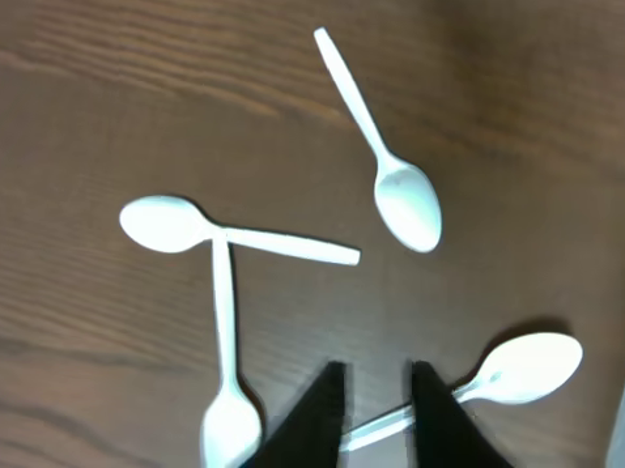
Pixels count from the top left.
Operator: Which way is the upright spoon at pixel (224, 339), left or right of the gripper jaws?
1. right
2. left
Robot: 2
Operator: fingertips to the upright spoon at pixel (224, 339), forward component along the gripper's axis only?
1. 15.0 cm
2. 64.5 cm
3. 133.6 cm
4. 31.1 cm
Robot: 1
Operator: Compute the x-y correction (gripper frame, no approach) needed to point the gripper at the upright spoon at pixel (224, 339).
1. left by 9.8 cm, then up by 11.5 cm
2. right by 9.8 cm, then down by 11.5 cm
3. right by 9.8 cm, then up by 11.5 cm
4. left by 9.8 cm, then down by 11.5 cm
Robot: 4
